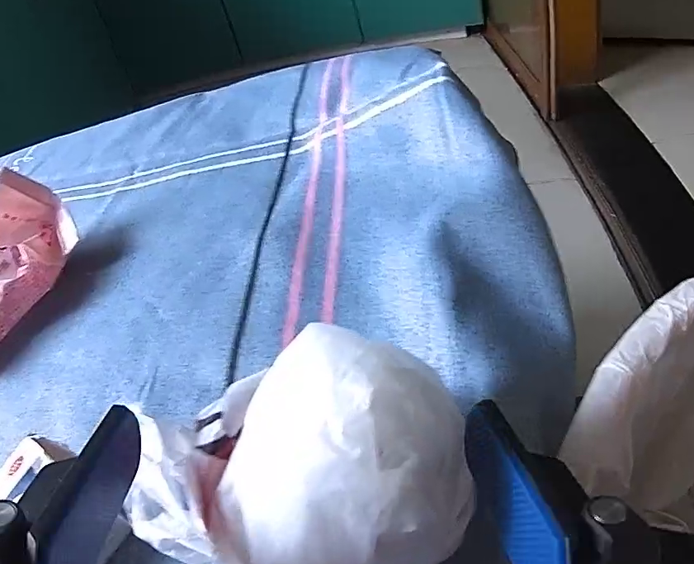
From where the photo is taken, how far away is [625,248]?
2.776 ft

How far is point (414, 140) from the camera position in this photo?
0.251 m

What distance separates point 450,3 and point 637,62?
0.660m

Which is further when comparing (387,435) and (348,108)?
(348,108)

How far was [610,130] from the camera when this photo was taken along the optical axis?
1.103 m

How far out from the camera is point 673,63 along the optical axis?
130.3cm

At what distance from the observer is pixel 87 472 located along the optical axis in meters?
0.085

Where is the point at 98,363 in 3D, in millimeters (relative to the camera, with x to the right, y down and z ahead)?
(-111, 37, 207)

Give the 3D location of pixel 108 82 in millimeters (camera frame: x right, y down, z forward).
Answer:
(-814, -695, 1522)

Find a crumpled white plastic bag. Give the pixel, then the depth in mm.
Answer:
(339, 485), 92 mm

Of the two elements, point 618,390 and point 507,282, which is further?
point 507,282

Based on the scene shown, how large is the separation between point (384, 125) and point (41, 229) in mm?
209

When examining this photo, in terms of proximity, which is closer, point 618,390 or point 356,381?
point 356,381

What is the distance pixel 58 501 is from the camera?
0.074 meters

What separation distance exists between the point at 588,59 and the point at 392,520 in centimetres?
144.5

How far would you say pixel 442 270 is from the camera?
7.68 inches

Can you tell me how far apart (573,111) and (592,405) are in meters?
1.241

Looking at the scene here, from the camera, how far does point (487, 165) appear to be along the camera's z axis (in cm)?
22.1
